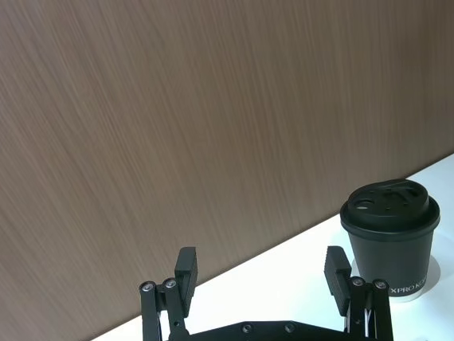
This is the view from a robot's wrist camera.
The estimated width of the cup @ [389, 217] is 8 centimetres.
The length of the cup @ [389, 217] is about 12 centimetres.
